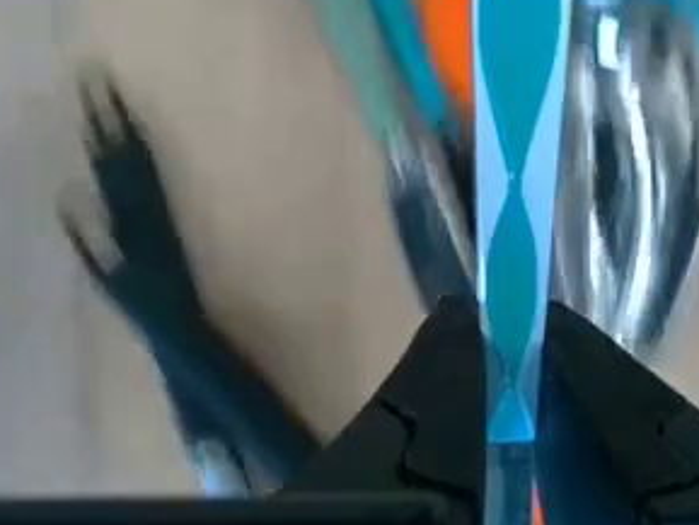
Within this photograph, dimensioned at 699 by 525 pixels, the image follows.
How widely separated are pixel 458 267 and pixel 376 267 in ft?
0.092

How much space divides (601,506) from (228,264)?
0.708 ft

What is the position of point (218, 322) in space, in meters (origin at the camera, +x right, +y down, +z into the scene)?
(-0.043, 0.020, 0.276)

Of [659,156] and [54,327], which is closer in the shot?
[659,156]

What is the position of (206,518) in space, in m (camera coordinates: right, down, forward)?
(-0.006, 0.011, 0.036)

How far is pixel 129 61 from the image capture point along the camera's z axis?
0.279 metres

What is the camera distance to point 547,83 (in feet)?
0.244

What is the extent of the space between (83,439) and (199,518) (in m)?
0.264

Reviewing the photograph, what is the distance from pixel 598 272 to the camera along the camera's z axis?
242mm

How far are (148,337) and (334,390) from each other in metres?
0.066

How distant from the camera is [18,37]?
284 mm

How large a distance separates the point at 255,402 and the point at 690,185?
16.1cm

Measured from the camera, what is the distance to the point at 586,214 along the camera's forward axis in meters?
0.240

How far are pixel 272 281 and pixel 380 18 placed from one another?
98 mm

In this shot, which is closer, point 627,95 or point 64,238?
point 627,95

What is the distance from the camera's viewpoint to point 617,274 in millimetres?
243

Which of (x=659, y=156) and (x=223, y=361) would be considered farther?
(x=223, y=361)

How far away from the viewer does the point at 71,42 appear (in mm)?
282

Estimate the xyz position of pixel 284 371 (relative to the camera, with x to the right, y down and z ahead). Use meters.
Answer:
(-0.021, 0.036, 0.273)

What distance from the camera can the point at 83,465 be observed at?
0.282 metres

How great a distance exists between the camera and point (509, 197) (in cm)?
7.8
